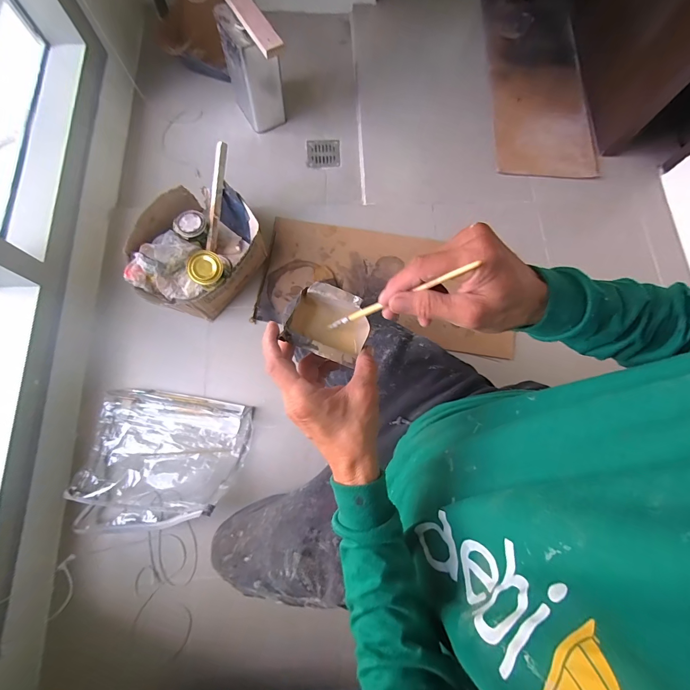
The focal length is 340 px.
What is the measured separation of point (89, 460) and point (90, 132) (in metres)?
0.817

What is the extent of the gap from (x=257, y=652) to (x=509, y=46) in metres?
1.791

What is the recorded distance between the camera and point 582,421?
0.262 meters

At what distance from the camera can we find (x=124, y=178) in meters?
0.928

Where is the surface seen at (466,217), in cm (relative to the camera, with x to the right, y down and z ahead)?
(34.7, -36.6, 96.4)

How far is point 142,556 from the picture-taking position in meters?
0.722

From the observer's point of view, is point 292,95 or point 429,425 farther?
point 292,95

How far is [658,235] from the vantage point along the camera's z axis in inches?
38.26

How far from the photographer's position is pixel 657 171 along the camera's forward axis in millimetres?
1024

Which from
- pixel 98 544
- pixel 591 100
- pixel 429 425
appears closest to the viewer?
pixel 429 425

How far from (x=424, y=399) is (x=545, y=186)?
34.12 inches

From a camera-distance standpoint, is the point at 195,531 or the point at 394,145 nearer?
the point at 195,531

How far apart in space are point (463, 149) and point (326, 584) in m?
1.150

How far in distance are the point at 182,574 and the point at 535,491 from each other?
76.1 cm

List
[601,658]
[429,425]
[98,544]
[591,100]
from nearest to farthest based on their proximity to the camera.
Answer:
[601,658]
[429,425]
[98,544]
[591,100]

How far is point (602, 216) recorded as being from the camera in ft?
3.212

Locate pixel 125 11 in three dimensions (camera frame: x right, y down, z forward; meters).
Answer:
(-0.660, -1.002, 1.012)

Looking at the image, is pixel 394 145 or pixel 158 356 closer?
pixel 158 356

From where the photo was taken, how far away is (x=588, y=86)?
1009 mm

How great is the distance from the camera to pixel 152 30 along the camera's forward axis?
3.502ft

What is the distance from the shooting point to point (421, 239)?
93.5 centimetres

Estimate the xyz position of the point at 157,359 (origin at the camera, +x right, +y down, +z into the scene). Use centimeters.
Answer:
(-47.4, 3.6, 85.1)

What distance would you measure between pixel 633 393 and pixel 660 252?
3.453 feet
